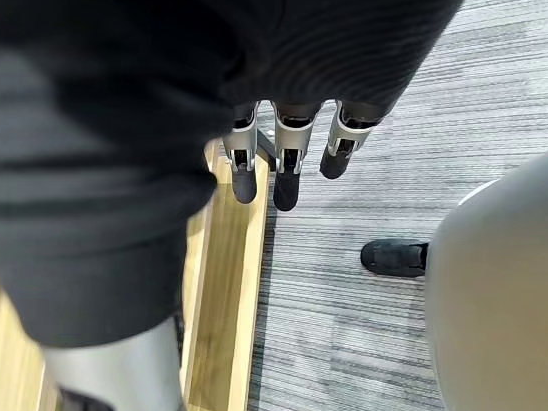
**Question:** What depth does the camera see the point at (x=432, y=33) at in metres? Return JSON.
**Answer:** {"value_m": 0.067}

**Question:** Depth to the point at (x=360, y=317), please. Report lengths in metres. Return JSON.
**Answer:** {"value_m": 0.533}

**Question:** In this picture, how far from the camera is the point at (x=485, y=115) in metres? Return JSON.
**Answer:** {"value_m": 0.510}

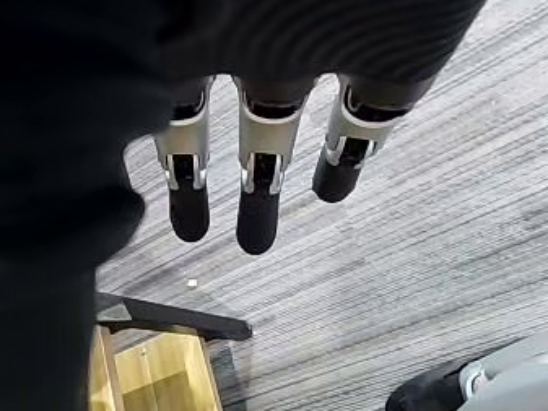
**Question:** What depth does the camera see the point at (x=412, y=231) at in metres? Return JSON.
**Answer:** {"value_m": 0.602}

**Question:** Depth to the point at (x=319, y=350), please. Report lengths in metres. Return JSON.
**Answer:** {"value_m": 0.610}

**Question:** In this picture, how far from the camera is the point at (x=256, y=125) in metres? Return JSON.
**Answer:** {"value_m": 0.131}

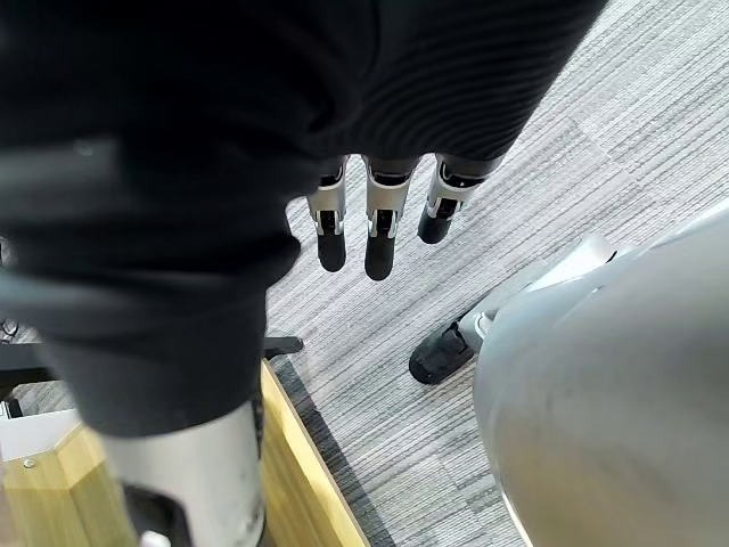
**Question:** What depth does the camera see the point at (x=221, y=515) at in metres? Return JSON.
**Answer:** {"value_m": 0.065}

**Question:** Depth to the point at (x=581, y=482), please. Report lengths in metres. Return JSON.
**Answer:** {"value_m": 0.103}

**Question:** In this picture, how far from the camera is the point at (x=529, y=187) in metres? Return JSON.
**Answer:** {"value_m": 0.505}

